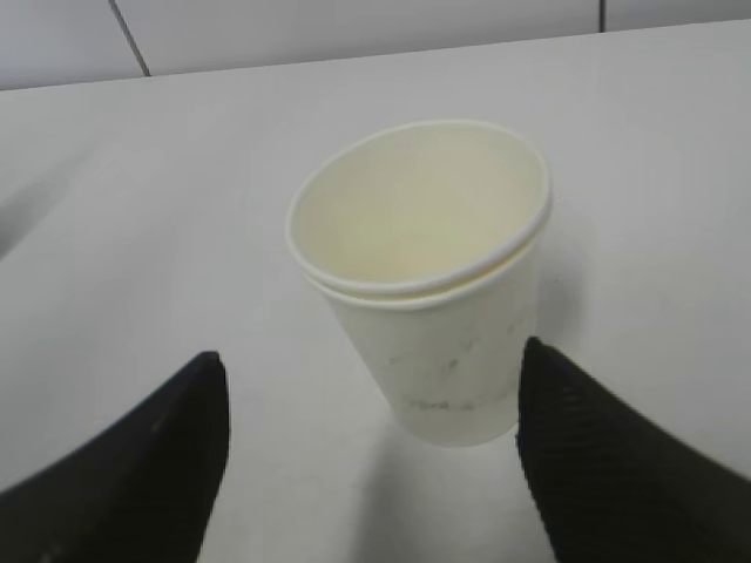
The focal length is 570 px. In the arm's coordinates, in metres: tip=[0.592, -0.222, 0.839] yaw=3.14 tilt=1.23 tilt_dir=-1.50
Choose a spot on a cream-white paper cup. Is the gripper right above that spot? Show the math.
Cream-white paper cup: at (428, 283)
Spot straight below the gripper: (426, 531)
Gap right in the picture ≈ 0.014 m
Gap up in the picture ≈ 0.022 m
Picture right, in the arm's axes = (cos(yaw), sin(yaw)) = (cos(3.14), sin(3.14)) = (-1.000, 0.002)
Picture up, in the arm's axes = (-sin(yaw), cos(yaw)) = (-0.002, -1.000)
Move = gap right × picture right + gap up × picture up = 0.014 × (-1.000, 0.002) + 0.022 × (-0.002, -1.000) = (-0.014, -0.022) m
Goal = tip + move = (0.592, -0.222) + (-0.014, -0.022) = (0.578, -0.244) m
Length of the move = √((-0.014)² + (-0.022)²) = 0.026 m
Lined up (within 0.02 m)? 0.026 ≥ 0.02, so no
